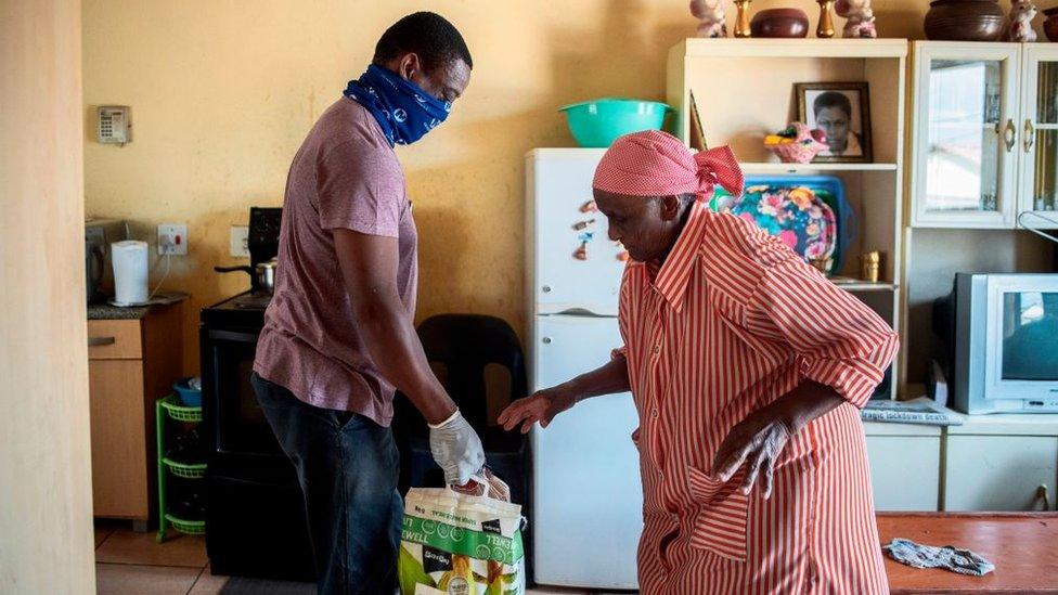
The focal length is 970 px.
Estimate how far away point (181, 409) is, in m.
3.33
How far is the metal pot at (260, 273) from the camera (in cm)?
335.4
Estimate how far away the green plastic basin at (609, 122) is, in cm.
311.1
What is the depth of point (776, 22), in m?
3.16
